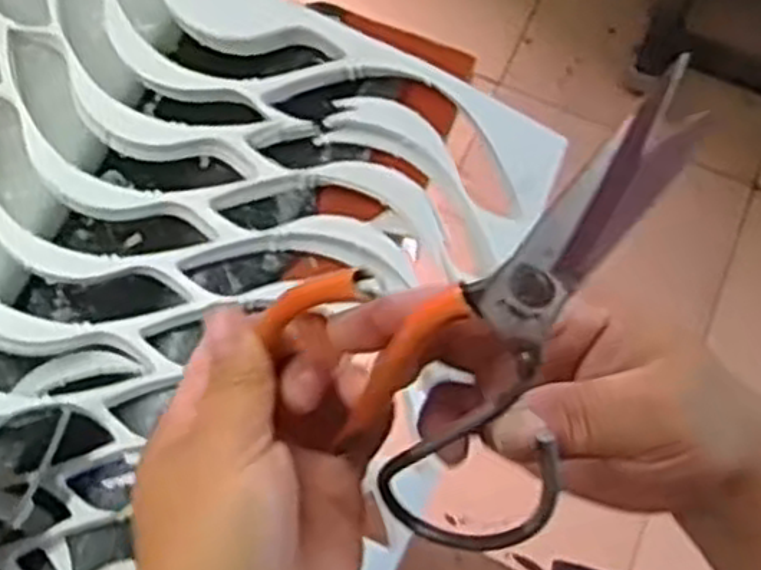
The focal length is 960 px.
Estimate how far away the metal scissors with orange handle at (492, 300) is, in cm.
28.5
